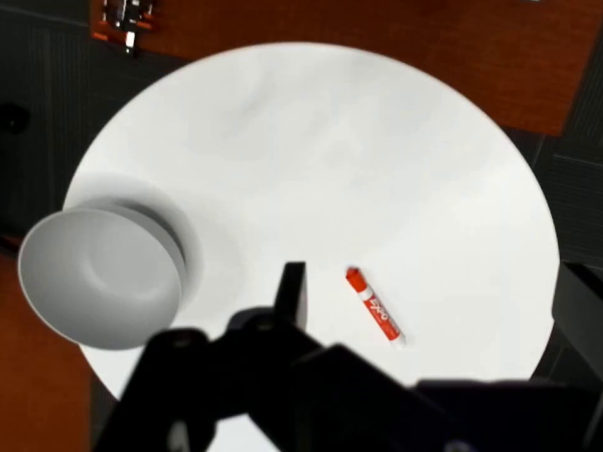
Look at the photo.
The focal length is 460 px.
**What's nearer the camera in this picture, the round white table @ 314,126 or pixel 73,100?**
The round white table @ 314,126

**Where along the depth axis is pixel 272,107, counting from the camera?**
48.0 centimeters

**Please give distance of pixel 237,19 from the round white table @ 314,126.**
75.7 centimeters

